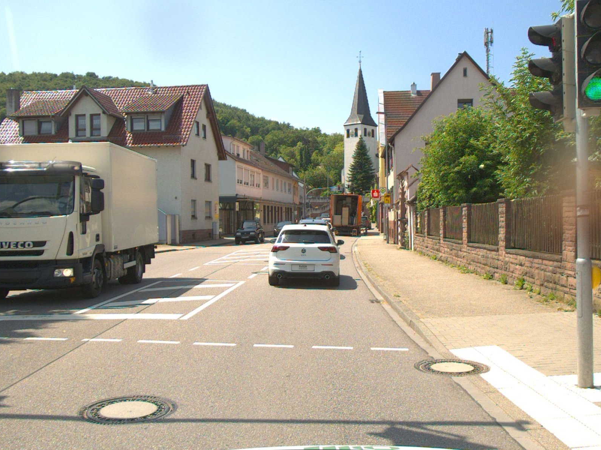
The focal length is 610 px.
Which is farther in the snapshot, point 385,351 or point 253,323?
point 253,323

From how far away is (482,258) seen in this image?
15239 millimetres

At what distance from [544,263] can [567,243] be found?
3.57 feet

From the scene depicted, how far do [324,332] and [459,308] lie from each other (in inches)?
114

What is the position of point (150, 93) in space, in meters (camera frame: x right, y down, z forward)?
(-11.93, -9.97, 48.45)

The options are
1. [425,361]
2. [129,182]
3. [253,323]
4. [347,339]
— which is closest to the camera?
[425,361]

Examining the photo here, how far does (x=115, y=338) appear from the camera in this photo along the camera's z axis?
8006 mm

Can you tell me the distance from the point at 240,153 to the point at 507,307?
54.4 metres

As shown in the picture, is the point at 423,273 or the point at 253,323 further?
the point at 423,273

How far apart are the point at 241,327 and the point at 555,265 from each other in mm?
5700

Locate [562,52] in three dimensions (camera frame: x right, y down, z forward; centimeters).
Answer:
(245, -154, 559)

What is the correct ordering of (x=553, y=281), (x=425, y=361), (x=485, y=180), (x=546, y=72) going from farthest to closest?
(x=485, y=180) → (x=553, y=281) → (x=425, y=361) → (x=546, y=72)

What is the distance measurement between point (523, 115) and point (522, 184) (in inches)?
57.8

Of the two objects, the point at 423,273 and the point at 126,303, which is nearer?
the point at 126,303

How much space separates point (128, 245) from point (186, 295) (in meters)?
2.33

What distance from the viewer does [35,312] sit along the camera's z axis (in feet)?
33.6

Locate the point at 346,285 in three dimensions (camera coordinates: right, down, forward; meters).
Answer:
(1.13, 1.42, 14.92)

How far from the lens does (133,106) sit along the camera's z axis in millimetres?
45736

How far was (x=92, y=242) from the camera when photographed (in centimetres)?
1201

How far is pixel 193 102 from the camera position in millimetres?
46726

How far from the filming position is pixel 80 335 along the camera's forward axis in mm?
8232

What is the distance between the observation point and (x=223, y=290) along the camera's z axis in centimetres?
1347

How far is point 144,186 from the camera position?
15.5 metres
